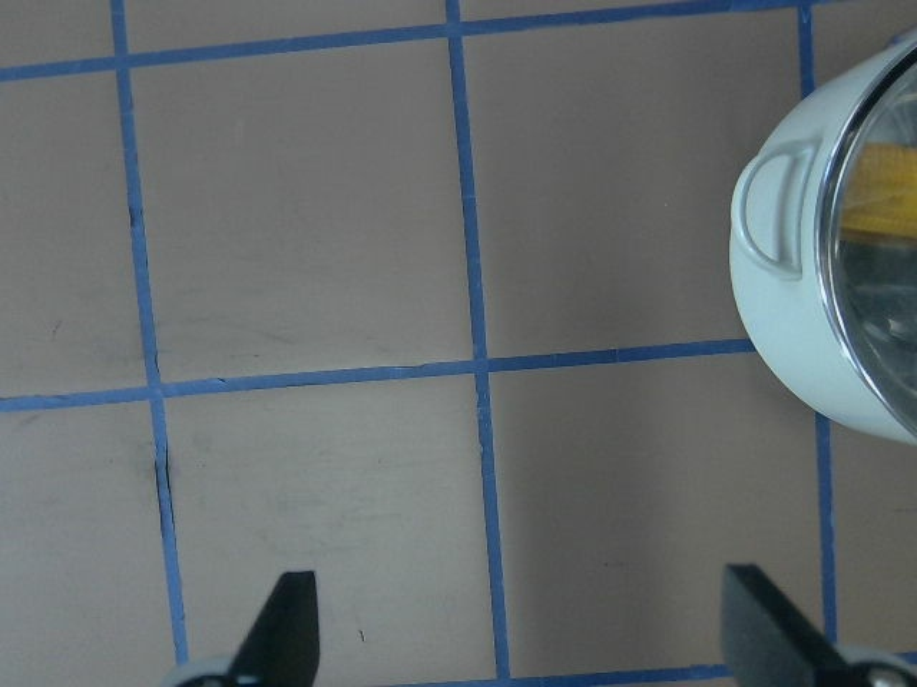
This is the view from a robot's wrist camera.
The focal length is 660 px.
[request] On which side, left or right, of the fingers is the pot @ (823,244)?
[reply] Right
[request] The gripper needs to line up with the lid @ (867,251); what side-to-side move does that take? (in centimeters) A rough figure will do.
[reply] Right: 24 cm
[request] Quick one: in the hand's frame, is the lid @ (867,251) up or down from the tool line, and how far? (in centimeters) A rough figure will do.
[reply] Up: 9 cm
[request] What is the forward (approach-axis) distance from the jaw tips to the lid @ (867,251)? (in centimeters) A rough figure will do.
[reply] 26 cm
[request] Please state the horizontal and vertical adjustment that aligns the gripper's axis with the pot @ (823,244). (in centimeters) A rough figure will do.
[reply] Right: 17 cm, up: 9 cm
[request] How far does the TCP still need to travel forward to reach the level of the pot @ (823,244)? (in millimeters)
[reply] 181 mm
